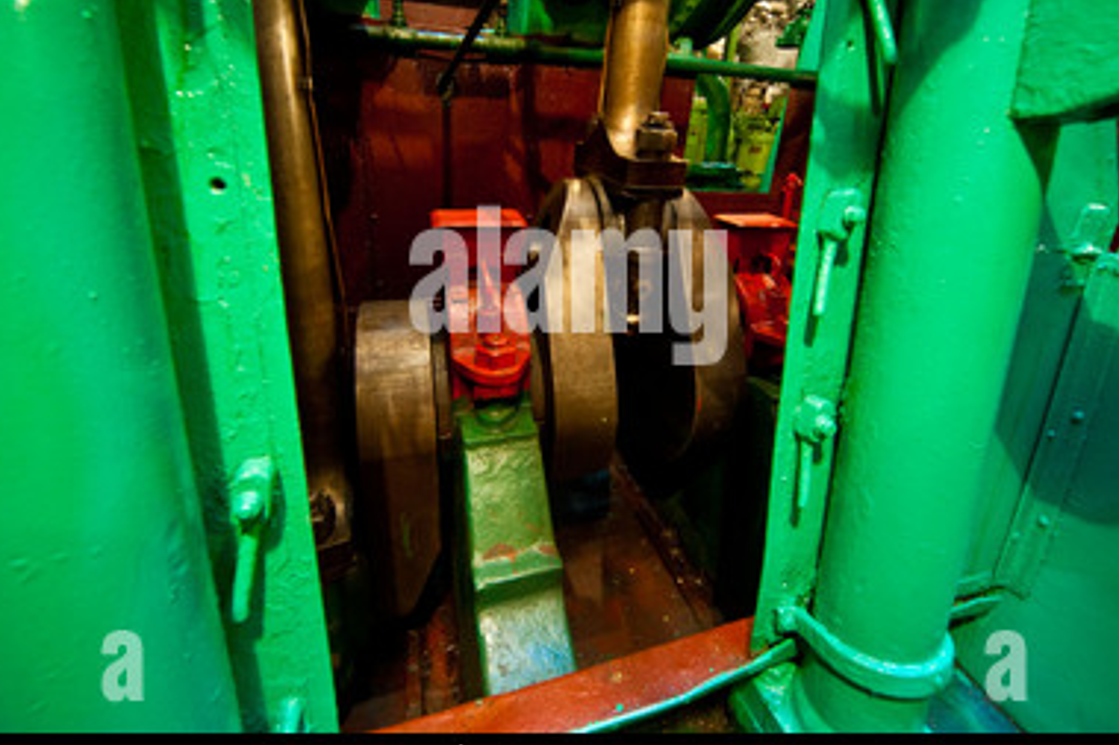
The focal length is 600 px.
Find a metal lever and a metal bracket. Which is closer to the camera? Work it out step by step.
Metal lever: at (248, 528), depth ≈ 51.8 cm
Metal bracket: at (870, 664), depth ≈ 64.7 cm
Comparison: 51.8 < 64.7
Answer: metal lever
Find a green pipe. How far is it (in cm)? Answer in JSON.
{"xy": [560, 57], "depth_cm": 145.5}
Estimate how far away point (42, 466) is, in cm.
40.7
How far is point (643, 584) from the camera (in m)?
1.247
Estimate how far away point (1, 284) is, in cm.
39.1
